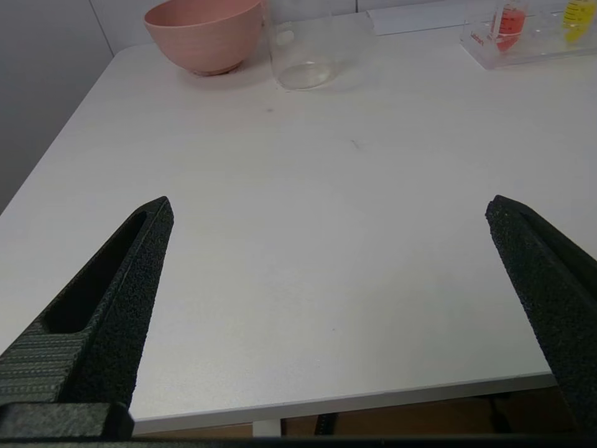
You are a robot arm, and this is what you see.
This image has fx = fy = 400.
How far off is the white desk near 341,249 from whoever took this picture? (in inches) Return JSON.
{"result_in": 11.1}
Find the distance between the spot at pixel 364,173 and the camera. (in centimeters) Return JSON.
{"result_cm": 33.4}
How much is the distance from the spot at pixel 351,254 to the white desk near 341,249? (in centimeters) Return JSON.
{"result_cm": 0.8}
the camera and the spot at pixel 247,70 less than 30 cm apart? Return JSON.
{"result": false}
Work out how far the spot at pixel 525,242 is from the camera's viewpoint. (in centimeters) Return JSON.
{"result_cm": 9.9}
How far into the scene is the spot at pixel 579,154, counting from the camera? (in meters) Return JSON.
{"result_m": 0.318}
